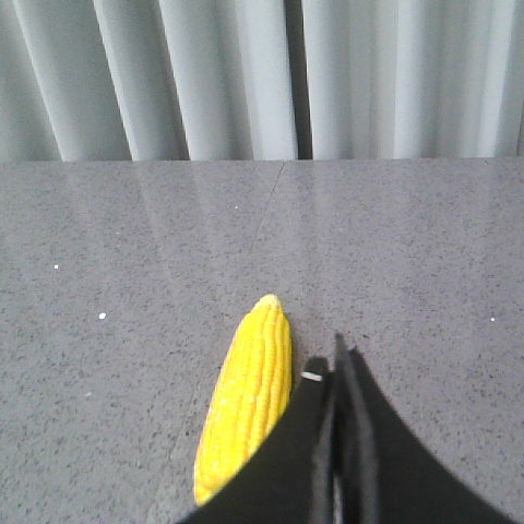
The along-axis distance from the fingertips to the corn at (251, 390) works out to 0.182 meters.
In the photo, the corn at (251, 390) is found to the left of the gripper.
